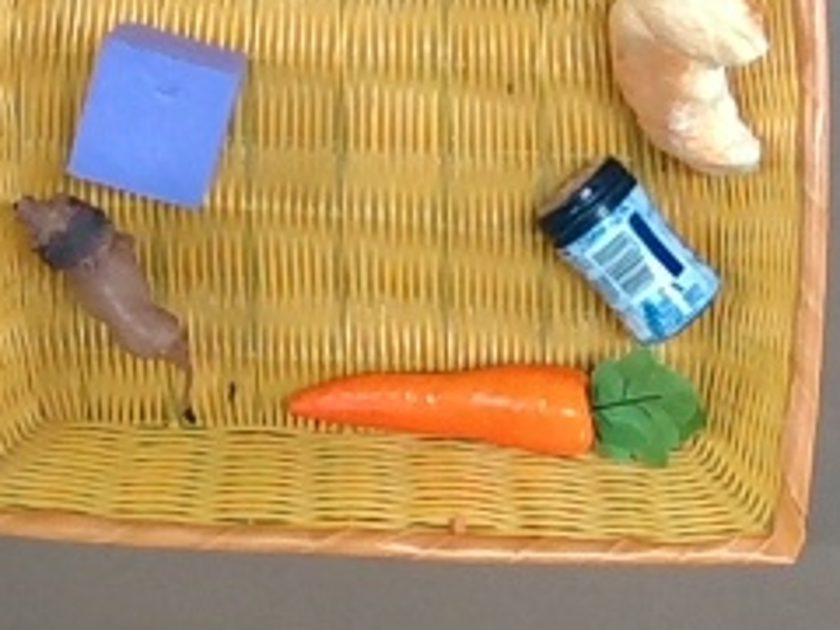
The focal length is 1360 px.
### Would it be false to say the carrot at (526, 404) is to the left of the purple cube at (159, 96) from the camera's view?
Yes.

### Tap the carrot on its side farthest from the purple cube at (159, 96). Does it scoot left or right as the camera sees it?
Left.

